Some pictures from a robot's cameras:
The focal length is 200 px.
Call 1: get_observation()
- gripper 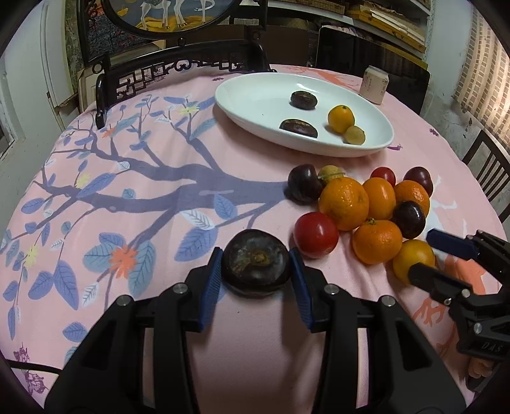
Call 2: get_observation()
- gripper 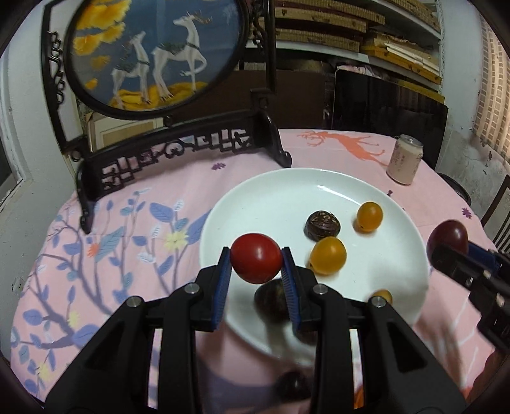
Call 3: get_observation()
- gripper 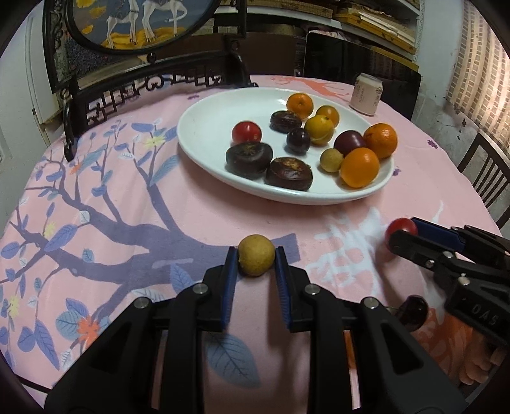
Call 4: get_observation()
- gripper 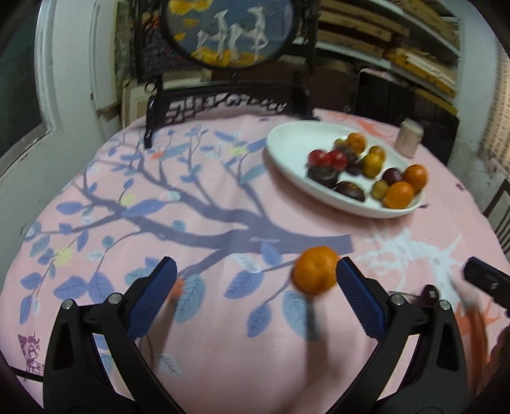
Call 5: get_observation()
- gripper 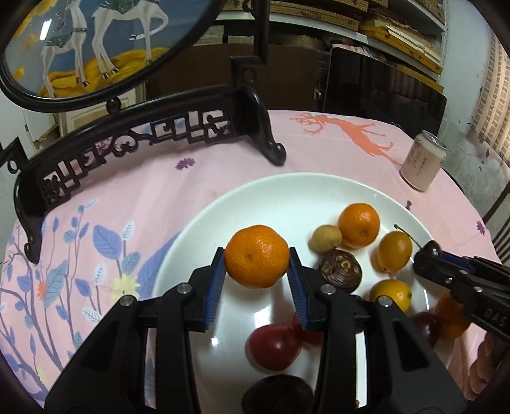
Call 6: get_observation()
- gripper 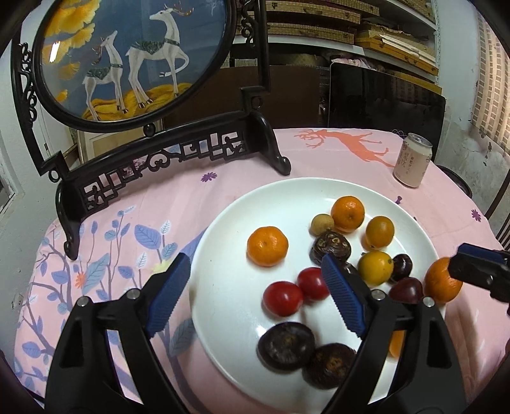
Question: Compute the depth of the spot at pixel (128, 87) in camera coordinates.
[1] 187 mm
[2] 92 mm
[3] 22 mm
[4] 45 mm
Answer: [1]

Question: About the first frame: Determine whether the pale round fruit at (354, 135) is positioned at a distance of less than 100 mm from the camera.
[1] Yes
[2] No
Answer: [2]

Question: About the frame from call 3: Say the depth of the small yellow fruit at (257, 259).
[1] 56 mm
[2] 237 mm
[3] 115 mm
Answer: [3]

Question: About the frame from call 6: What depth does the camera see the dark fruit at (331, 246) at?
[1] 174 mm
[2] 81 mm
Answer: [1]

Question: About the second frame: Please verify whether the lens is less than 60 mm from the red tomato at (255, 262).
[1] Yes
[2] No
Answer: [2]

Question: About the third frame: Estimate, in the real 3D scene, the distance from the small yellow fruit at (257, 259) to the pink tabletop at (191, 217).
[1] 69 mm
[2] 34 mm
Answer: [1]

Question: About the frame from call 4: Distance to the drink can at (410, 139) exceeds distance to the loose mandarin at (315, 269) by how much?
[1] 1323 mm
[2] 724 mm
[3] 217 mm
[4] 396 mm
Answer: [3]

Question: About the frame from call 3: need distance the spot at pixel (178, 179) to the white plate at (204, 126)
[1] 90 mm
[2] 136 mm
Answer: [1]

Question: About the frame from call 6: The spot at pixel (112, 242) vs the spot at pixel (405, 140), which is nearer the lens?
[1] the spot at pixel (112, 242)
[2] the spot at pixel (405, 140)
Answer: [1]

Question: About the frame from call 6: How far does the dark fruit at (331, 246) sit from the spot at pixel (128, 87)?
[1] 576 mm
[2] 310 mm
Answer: [2]

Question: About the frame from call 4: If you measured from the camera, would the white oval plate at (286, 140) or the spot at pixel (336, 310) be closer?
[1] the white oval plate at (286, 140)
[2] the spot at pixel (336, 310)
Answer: [2]

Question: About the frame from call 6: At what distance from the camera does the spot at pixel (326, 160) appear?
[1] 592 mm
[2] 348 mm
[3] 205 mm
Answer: [2]

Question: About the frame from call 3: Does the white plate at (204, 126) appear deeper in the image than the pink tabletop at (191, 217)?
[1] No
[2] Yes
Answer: [2]

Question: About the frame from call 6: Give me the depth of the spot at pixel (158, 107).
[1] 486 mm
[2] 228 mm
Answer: [2]

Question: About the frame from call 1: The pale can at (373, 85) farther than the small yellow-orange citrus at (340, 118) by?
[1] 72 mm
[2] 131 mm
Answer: [2]

